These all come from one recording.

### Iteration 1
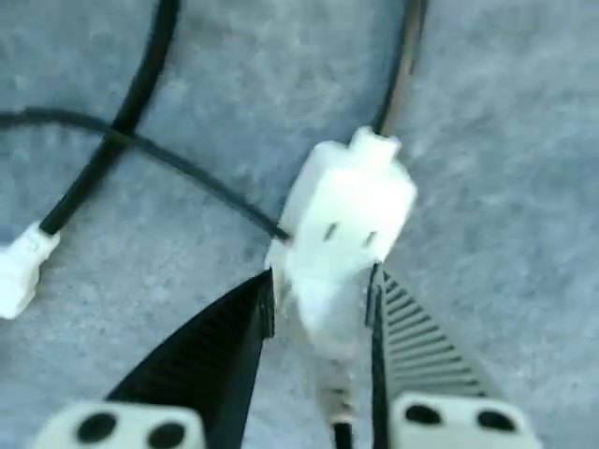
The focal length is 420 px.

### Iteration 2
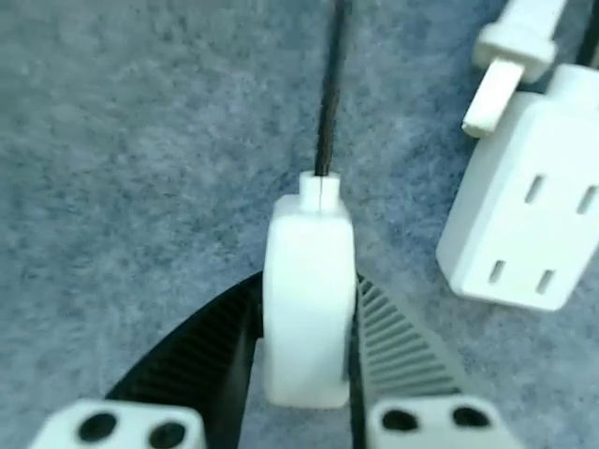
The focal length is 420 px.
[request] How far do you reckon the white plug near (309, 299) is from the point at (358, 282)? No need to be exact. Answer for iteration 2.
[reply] That's roughly 20 mm.
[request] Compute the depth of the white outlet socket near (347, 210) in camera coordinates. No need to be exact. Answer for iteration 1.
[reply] The camera is 119 mm from the white outlet socket near (347, 210).
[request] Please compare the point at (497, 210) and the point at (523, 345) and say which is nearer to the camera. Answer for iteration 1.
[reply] The point at (497, 210) is in front.
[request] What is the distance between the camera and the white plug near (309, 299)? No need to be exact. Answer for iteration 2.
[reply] Looks like 107 mm.
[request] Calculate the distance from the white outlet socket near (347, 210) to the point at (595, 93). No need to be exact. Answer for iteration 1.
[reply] roughly 73 mm
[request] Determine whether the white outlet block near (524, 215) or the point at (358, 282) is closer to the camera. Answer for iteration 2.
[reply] The closer one is the white outlet block near (524, 215).
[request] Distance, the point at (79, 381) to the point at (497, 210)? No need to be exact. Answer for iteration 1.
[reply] roughly 188 mm
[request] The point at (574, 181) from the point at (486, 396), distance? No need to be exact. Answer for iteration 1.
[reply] They're about 81 mm apart.
